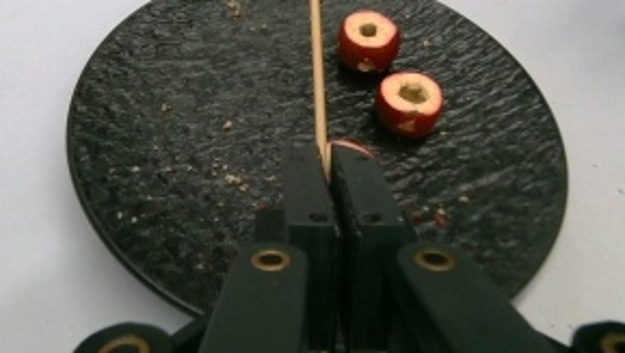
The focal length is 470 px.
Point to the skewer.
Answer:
[314,29]

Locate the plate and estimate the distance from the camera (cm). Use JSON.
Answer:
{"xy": [165, 135], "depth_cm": 19.3}

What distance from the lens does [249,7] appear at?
9.68 inches

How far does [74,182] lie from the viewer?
0.163 meters

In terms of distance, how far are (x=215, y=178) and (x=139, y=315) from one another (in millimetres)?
58

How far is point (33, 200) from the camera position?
18.3 centimetres

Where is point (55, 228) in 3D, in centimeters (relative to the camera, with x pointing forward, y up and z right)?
(17.8, -2.0, -10.1)

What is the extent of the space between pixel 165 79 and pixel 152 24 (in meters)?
0.034

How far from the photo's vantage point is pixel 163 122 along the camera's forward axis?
0.644 feet

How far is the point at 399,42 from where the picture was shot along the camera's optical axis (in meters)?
0.231

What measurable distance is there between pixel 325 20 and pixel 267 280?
0.208 meters

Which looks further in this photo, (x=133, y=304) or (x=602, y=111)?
(x=602, y=111)

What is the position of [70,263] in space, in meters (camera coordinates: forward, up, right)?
(0.171, -0.033, -0.091)

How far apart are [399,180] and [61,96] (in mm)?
162

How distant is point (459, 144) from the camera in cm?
21.6

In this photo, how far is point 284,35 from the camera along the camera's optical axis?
0.793 ft

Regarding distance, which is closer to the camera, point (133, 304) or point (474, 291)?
point (474, 291)

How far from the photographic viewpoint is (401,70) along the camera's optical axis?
0.242 metres

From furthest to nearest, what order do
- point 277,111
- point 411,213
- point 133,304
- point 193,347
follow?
point 277,111
point 411,213
point 133,304
point 193,347
